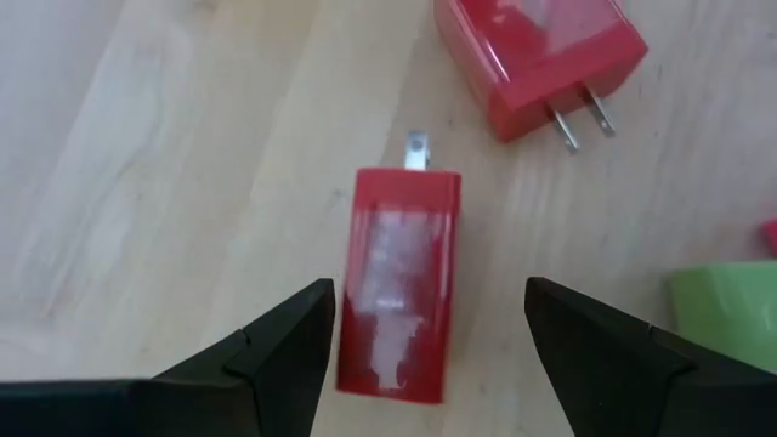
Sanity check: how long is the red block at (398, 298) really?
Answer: 2.3 inches
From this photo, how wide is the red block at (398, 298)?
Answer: 1.1 inches
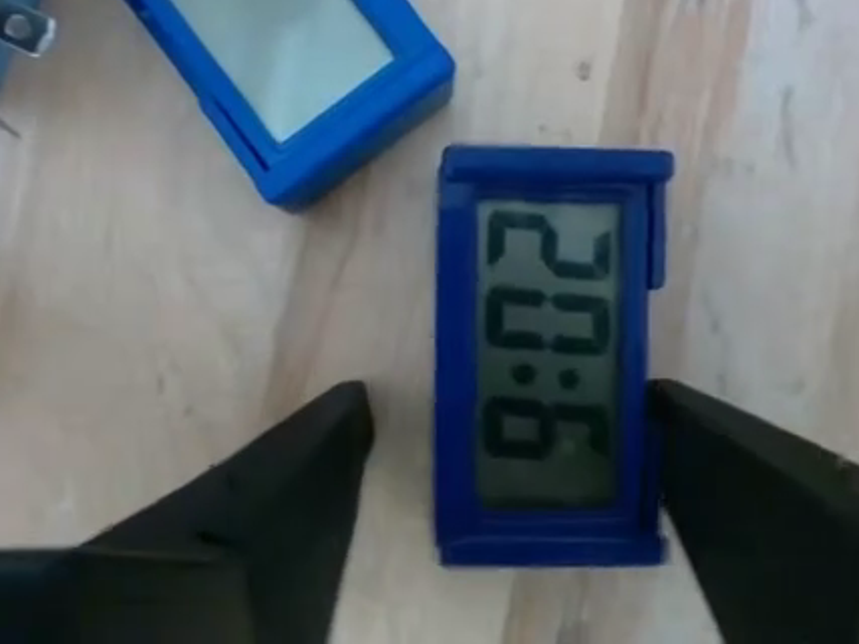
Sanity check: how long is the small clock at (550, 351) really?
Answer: 2.2 inches
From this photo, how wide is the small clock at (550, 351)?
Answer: 1.1 inches
